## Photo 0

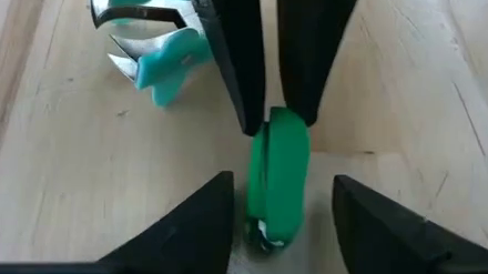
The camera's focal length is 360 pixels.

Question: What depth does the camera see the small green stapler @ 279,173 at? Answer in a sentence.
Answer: The range from the camera to the small green stapler @ 279,173 is 9.6 cm.

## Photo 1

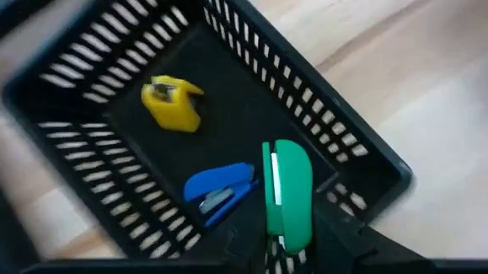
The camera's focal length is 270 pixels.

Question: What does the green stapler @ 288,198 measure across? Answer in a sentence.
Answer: The real width of the green stapler @ 288,198 is roughly 1.6 cm.

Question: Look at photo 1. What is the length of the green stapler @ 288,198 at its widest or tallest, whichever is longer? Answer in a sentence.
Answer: Taking its longest dimension, the green stapler @ 288,198 measures about 4.0 cm.

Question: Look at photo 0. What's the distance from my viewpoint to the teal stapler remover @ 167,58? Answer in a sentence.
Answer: The camera depth at the teal stapler remover @ 167,58 is 10.9 cm.

